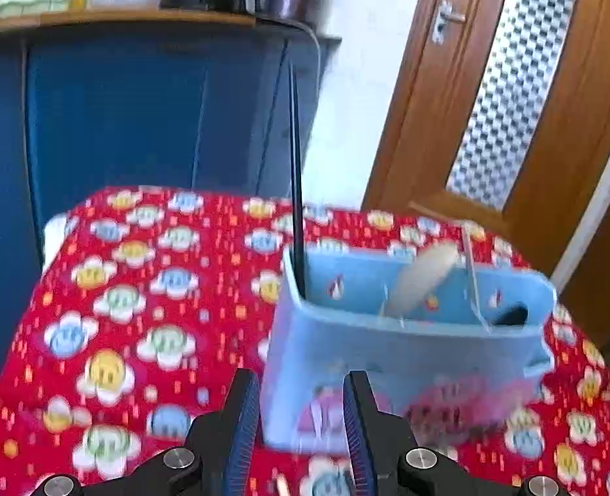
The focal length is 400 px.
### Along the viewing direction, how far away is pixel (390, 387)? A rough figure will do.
roughly 20 centimetres

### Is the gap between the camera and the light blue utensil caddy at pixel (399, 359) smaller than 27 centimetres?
yes

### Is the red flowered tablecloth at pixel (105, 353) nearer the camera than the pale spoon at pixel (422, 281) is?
no

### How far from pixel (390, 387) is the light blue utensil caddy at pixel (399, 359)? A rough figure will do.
roughly 2 centimetres

